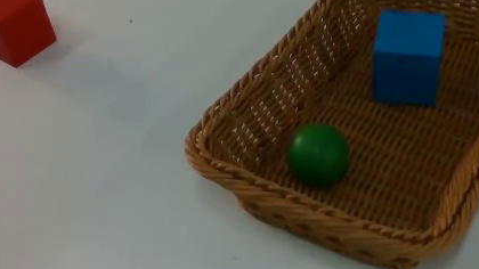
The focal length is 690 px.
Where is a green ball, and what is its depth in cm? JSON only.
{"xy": [319, 147], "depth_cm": 47.3}
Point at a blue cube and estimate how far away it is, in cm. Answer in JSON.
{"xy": [407, 45], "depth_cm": 51.5}
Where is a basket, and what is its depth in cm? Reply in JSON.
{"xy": [407, 196], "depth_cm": 48.9}
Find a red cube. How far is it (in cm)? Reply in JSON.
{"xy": [7, 16], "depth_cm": 57.5}
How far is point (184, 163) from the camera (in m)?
0.530
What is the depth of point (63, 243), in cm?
48.2
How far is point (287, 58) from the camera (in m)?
0.528
